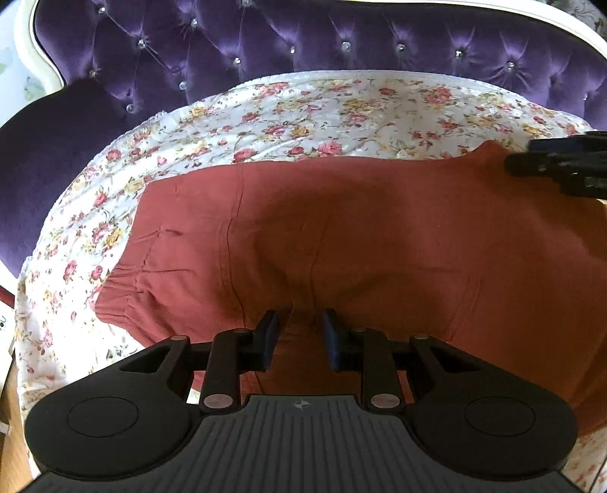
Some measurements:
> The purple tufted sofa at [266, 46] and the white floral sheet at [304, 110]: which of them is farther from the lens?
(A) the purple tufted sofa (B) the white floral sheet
A
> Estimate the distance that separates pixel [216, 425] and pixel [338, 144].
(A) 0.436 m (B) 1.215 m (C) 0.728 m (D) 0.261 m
D
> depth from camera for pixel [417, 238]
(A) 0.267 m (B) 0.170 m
B
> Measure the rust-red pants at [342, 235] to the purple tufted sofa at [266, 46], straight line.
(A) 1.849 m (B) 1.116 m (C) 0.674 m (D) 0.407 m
D
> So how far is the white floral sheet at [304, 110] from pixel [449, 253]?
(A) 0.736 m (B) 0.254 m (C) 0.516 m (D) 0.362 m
B
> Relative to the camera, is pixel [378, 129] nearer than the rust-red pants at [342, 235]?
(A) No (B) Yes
A
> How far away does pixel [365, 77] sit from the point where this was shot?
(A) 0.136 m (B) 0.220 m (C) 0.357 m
C
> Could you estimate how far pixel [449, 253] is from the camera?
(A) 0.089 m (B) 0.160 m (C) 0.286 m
B
